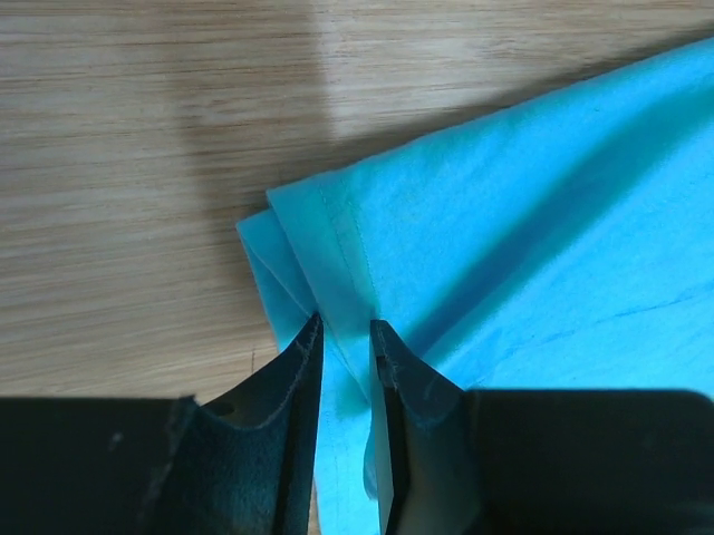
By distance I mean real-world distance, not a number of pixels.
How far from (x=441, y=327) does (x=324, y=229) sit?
0.218ft

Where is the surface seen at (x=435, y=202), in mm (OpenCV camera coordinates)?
(23, -20, 129)

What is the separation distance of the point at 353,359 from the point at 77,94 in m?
0.117

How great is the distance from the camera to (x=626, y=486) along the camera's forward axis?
0.097 ft

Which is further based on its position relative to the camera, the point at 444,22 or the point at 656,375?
the point at 656,375

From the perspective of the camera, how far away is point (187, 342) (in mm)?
142

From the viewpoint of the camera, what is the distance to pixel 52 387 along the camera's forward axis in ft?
0.451

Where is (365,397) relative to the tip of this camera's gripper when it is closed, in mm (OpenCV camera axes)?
(6, 35, 34)

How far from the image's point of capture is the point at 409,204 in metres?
0.127

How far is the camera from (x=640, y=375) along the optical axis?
25.2cm

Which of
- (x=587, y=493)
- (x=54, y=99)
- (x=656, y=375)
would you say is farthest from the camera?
(x=656, y=375)

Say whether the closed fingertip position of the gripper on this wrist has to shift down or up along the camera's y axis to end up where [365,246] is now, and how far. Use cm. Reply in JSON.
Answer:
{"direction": "up", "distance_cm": 2.5}

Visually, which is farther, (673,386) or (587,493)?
(673,386)

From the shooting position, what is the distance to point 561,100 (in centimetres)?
11.9

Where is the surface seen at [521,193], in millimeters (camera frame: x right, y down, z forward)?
(51, -24, 136)

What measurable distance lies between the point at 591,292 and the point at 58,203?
18.9 centimetres

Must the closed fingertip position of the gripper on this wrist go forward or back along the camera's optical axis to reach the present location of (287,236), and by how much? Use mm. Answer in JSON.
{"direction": "back", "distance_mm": 26}

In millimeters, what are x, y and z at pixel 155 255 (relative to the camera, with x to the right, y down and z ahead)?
(-55, -4, 119)

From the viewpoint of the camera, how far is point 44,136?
9.3 centimetres

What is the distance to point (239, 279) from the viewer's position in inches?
5.19

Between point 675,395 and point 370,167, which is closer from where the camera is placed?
point 675,395

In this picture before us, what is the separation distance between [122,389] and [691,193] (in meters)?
0.215

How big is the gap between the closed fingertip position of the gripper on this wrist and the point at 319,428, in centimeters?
6.7

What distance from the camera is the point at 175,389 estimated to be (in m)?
0.155

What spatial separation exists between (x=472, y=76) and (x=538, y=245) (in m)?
0.064

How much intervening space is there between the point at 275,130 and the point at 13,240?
69 mm

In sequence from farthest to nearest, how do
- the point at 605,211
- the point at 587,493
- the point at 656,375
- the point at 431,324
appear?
the point at 656,375 → the point at 431,324 → the point at 605,211 → the point at 587,493
